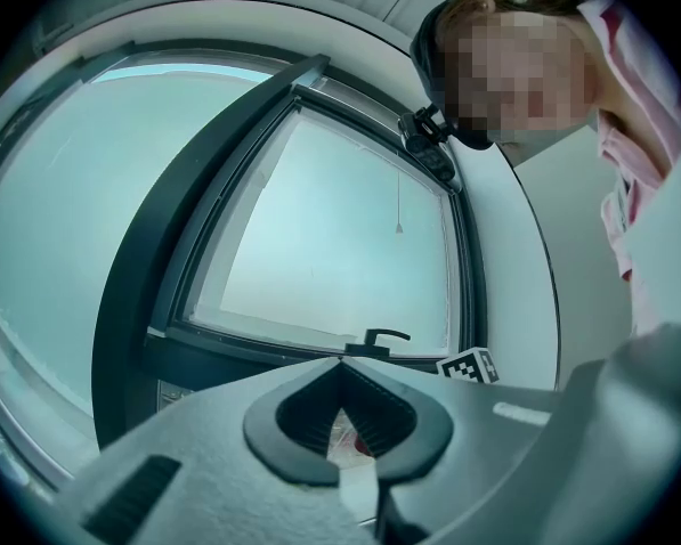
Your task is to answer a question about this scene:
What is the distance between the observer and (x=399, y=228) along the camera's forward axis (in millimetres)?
574

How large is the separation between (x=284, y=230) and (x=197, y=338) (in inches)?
11.51

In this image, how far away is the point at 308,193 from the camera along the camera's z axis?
45.4 centimetres

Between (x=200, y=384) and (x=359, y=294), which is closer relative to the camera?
(x=200, y=384)

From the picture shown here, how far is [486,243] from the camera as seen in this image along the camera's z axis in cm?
59.4

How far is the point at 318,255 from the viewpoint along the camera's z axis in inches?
16.69

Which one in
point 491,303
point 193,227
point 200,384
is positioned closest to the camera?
point 200,384

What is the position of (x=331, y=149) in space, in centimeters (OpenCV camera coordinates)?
(-2.9, -43.0, 53.2)

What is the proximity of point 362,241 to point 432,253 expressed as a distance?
1.076ft

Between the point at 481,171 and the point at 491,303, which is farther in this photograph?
the point at 481,171

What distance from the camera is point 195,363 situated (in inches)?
8.18

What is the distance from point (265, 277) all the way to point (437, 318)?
1.886ft

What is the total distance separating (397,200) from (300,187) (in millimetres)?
362

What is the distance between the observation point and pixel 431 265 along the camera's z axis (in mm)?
609

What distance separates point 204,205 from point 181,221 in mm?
52

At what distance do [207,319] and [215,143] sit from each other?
366 millimetres

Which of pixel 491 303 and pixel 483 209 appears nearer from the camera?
pixel 491 303

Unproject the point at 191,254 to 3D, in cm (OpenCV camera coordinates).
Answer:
(-26.1, -3.3, 24.4)

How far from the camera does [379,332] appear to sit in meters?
0.407

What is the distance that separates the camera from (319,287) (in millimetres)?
406

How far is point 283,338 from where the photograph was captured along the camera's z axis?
1.130ft

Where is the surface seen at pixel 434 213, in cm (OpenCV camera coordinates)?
(41.6, -26.2, 69.9)

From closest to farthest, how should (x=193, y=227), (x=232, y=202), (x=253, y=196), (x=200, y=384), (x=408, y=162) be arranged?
(x=200, y=384) → (x=193, y=227) → (x=232, y=202) → (x=253, y=196) → (x=408, y=162)
